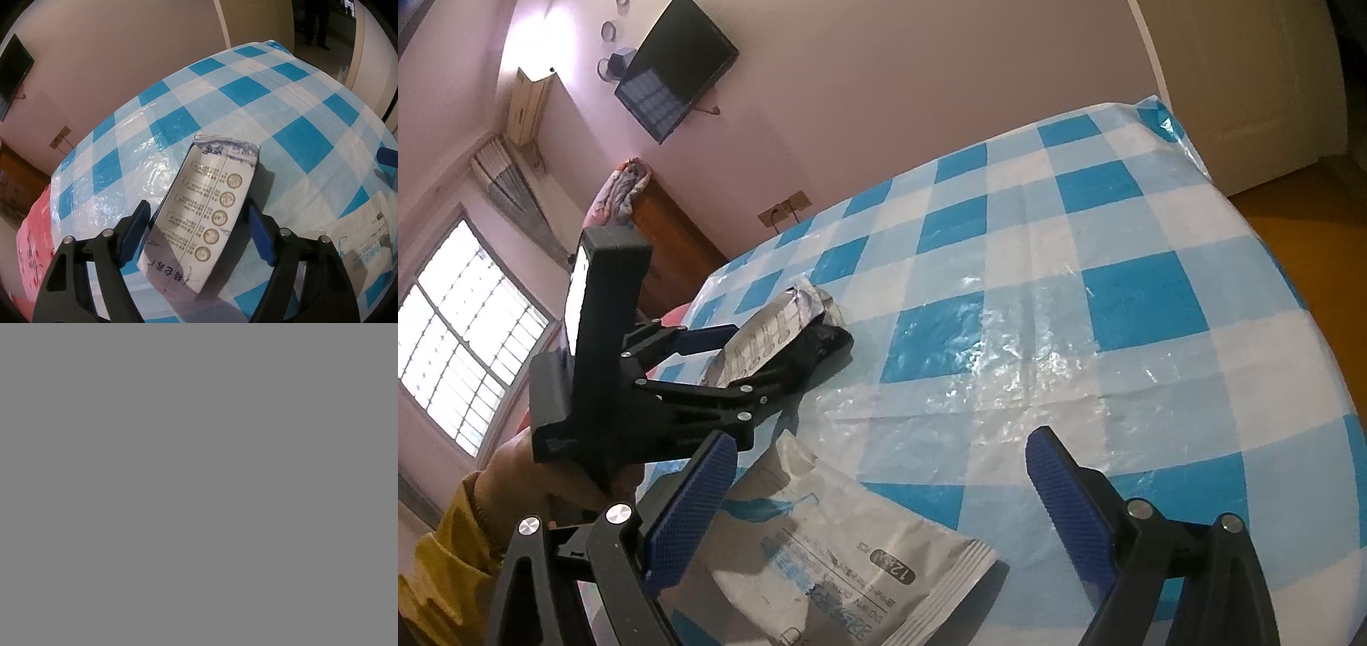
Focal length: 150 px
For my depth test, please say which of the carton located at column 207, row 211 and the table located at column 248, row 99 is the farther object.
(1) the table (2) the carton
(1)
Hey, which is nearer the camera, point column 165, row 69 or point column 182, row 79?
(1) point column 182, row 79 (2) point column 165, row 69
(1)
camera to point column 309, row 180 distance pls
(1) 11.4 centimeters (2) 7.6 centimeters
(1)
Guess how far point column 284, row 77 is from the lens.
(1) 19.1 centimeters (2) 10.3 centimeters
(1)
the depth at point column 94, row 186?
(1) 36.9 centimeters (2) 18.1 centimeters
(2)
i need the depth for point column 243, row 180
(1) 6.0 centimeters (2) 3.4 centimeters (3) 10.3 centimeters (4) 17.9 centimeters
(3)
